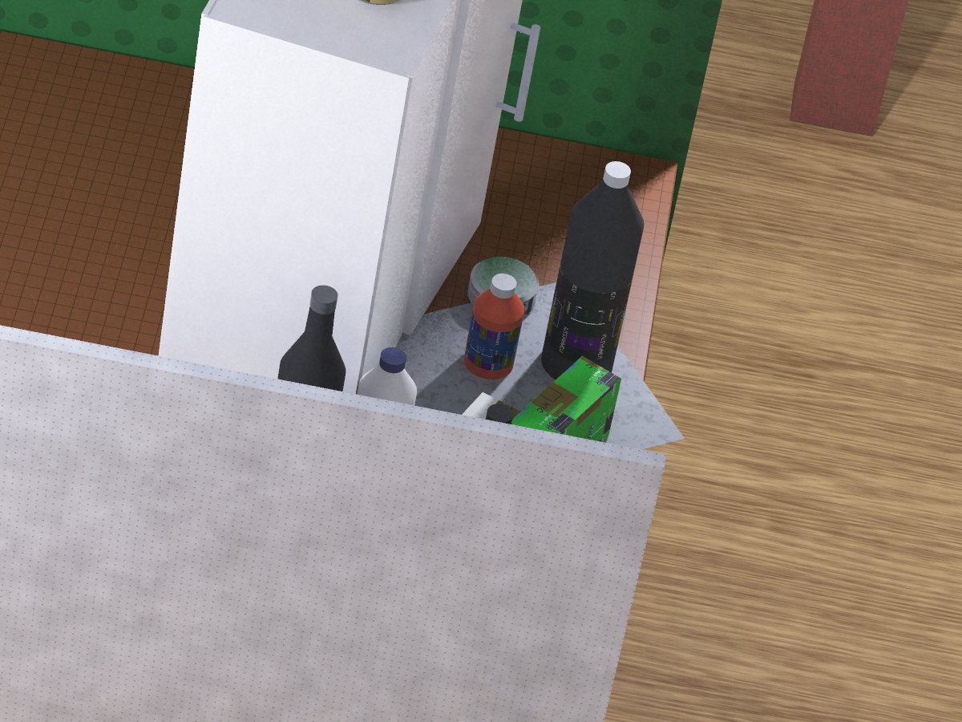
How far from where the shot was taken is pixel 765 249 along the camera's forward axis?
6558 millimetres

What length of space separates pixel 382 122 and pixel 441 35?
136 mm

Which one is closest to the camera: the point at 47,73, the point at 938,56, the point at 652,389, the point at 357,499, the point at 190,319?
the point at 357,499

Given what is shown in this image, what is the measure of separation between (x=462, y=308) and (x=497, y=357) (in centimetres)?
13.3

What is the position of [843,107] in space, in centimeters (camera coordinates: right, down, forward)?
(55.1, -38.6, 675.2)

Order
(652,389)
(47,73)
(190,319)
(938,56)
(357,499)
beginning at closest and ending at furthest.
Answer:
(357,499) → (190,319) → (47,73) → (652,389) → (938,56)

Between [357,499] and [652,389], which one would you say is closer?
[357,499]

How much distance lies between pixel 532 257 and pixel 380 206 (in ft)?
1.863

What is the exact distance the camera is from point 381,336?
5.239 m

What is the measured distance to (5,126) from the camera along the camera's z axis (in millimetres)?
5576

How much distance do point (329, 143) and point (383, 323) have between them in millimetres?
332

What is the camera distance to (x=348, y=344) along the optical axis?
202.60 inches

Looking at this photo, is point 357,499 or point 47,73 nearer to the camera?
point 357,499

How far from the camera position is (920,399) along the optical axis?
6.367 m

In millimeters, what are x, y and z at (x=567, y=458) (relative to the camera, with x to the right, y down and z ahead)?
(91, 102, 4672)

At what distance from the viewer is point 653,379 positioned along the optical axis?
6318mm

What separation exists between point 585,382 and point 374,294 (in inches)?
11.97

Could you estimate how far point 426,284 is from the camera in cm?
538.0

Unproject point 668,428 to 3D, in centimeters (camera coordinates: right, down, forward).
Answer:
(22.6, 8.1, 534.4)

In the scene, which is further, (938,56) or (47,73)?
(938,56)

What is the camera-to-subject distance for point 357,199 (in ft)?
16.407

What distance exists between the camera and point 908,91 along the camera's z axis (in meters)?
6.881

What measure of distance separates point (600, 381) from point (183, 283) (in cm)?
50.6
